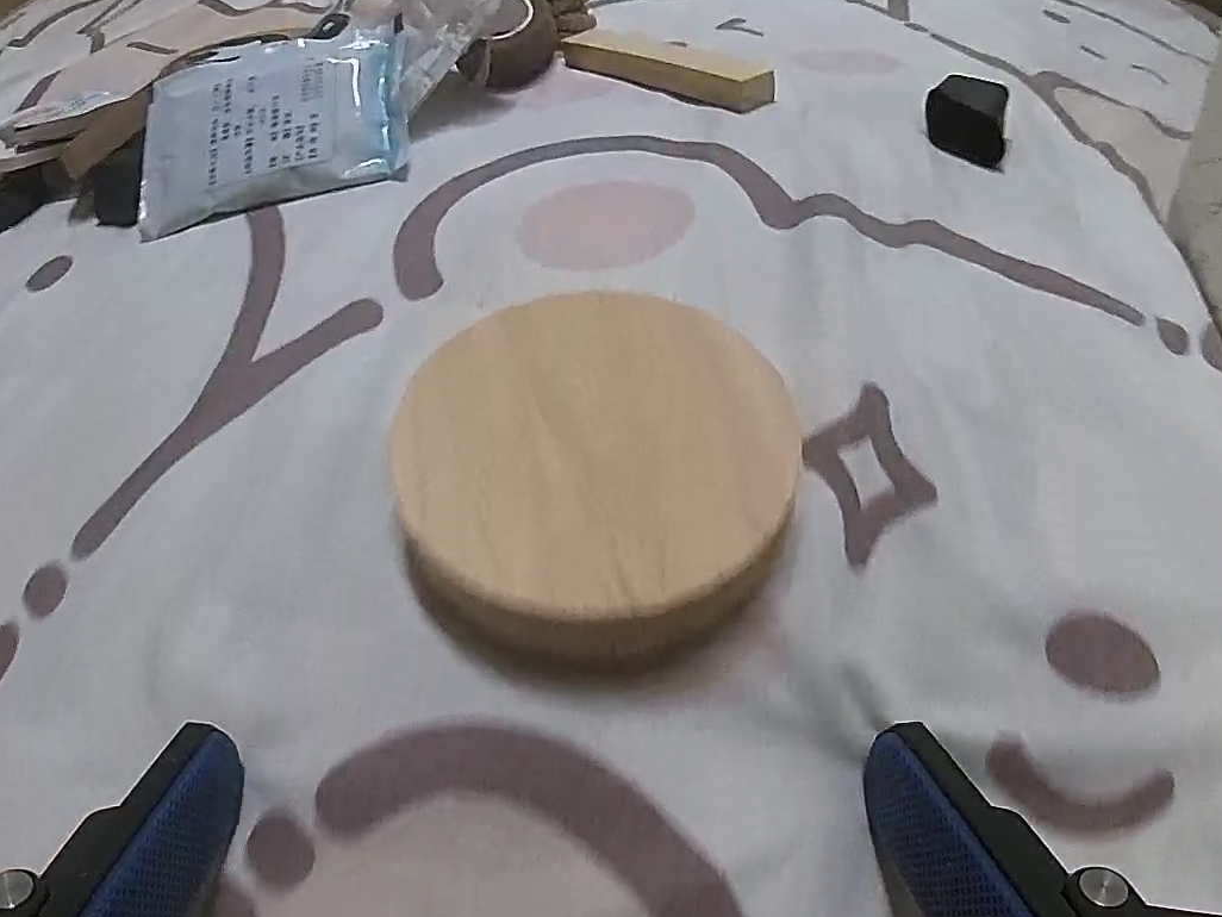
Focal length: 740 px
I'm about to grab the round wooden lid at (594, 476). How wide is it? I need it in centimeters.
6.5 centimeters.
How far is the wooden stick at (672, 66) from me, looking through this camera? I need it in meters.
0.215 meters.
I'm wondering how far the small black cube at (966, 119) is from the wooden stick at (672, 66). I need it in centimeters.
10.1 centimeters.
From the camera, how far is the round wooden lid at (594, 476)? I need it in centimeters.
11.0 centimeters.
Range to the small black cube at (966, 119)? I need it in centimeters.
18.1 centimeters.
